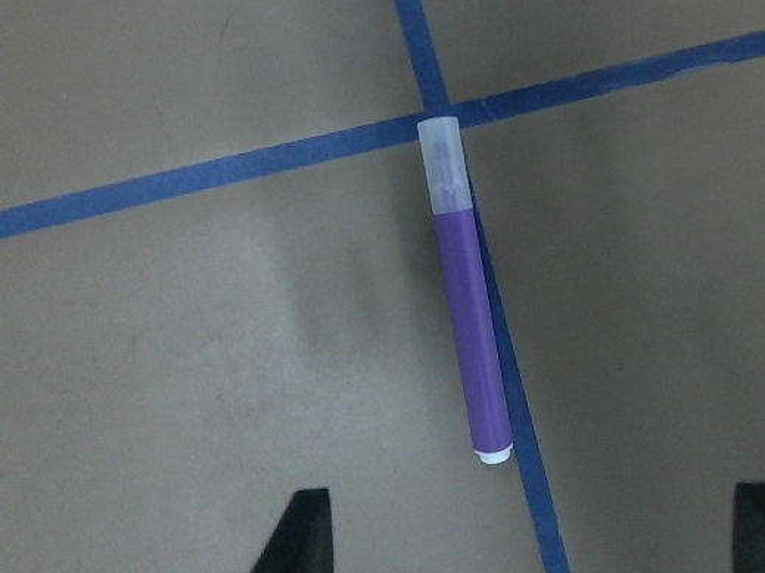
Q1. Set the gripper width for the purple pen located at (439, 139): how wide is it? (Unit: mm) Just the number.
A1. 15

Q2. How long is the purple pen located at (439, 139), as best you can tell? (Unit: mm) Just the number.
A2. 133

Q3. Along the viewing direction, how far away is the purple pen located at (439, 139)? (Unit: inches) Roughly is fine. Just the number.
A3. 10

